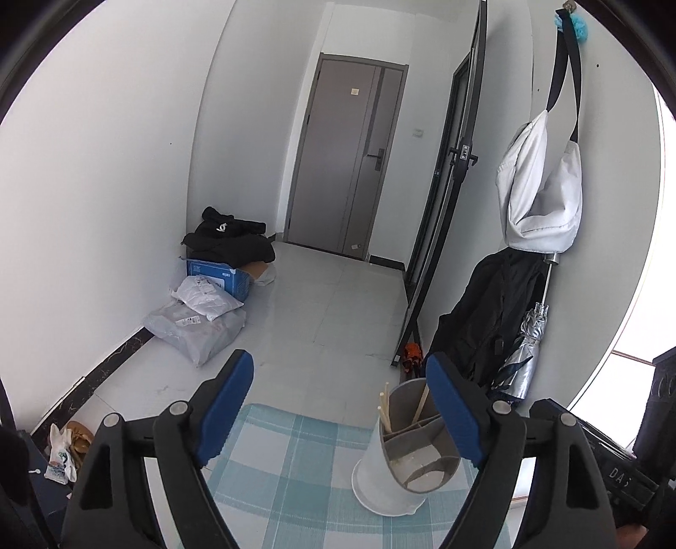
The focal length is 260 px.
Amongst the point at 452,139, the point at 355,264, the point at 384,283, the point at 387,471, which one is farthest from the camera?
the point at 355,264

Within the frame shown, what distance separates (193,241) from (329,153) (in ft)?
5.27

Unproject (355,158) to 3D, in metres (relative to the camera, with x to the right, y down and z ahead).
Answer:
(0.168, -1.164, 2.127)

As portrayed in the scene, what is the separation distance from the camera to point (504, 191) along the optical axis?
375mm

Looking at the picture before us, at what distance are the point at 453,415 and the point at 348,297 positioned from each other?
166.7 cm

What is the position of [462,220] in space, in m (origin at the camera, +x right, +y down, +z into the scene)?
(0.537, -0.292, 0.997)

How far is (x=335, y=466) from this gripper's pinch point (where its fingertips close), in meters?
0.28

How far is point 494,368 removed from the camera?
1.459ft

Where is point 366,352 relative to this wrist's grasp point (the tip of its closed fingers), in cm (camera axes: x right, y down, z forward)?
(14.0, 27.7, 110.3)

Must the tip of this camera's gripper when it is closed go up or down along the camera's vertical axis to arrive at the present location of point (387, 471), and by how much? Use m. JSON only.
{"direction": "down", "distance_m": 0.144}

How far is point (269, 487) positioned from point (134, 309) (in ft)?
3.12

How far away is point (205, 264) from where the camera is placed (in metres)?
1.16

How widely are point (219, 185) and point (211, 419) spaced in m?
1.50

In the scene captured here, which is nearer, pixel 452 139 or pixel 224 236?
pixel 224 236

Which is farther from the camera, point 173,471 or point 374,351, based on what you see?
point 374,351

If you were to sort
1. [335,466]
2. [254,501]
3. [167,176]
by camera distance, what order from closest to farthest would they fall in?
1. [254,501]
2. [335,466]
3. [167,176]

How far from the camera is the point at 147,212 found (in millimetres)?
787

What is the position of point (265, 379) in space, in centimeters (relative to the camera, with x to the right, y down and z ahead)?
(-27.8, 35.4, 94.9)

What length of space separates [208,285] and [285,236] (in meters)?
1.51

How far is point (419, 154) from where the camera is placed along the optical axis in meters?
2.01

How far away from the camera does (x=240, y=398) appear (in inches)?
3.68

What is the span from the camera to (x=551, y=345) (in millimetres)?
369

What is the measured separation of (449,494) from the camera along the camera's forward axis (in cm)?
27.0

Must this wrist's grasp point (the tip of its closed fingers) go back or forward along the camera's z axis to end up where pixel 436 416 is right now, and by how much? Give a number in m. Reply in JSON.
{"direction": "forward", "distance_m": 0.125}

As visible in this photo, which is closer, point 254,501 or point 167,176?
point 254,501

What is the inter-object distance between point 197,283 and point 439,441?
115.3cm

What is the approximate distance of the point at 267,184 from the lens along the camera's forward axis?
77.01 inches
